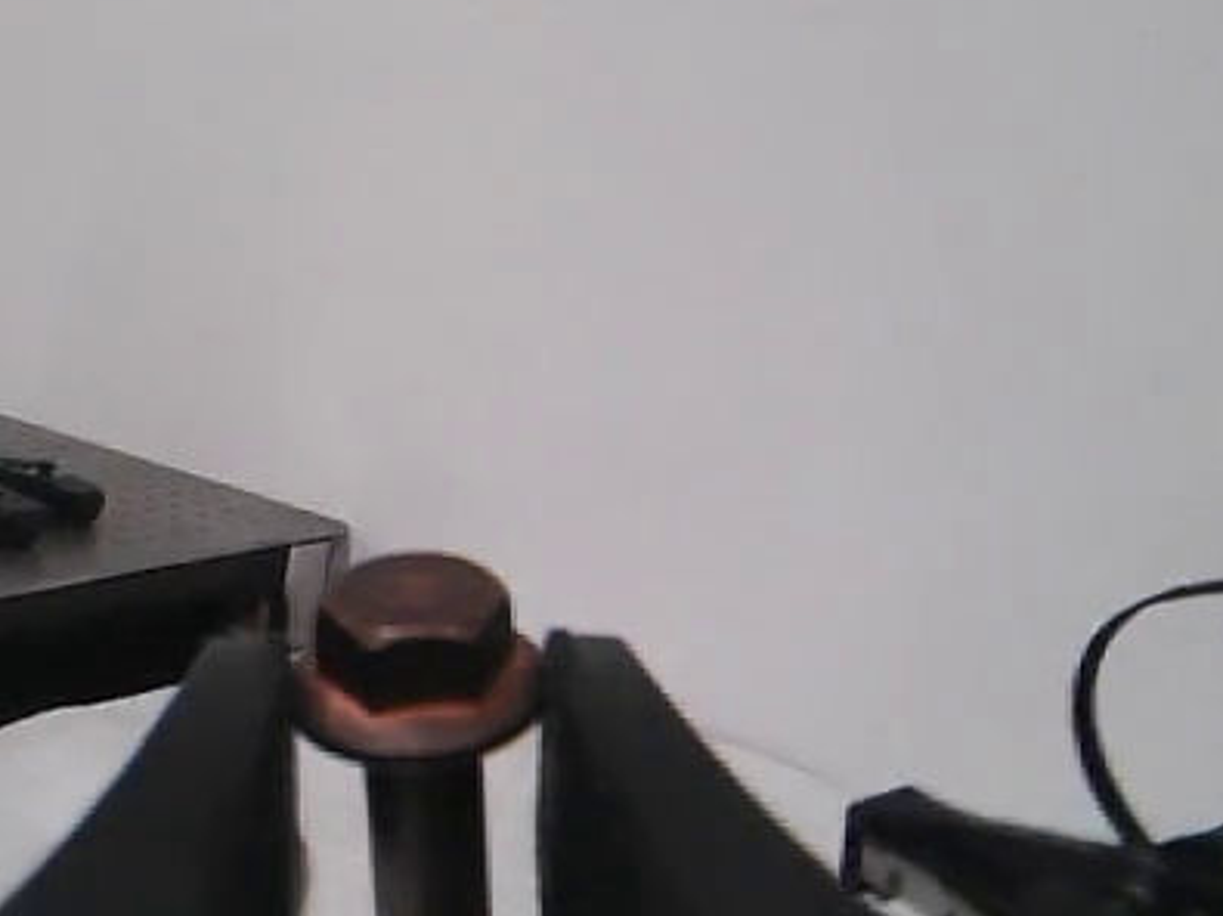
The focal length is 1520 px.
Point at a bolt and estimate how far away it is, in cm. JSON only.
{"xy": [416, 629], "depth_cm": 11.1}
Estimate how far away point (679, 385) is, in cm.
91.6
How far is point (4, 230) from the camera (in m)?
1.290
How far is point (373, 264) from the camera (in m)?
1.053
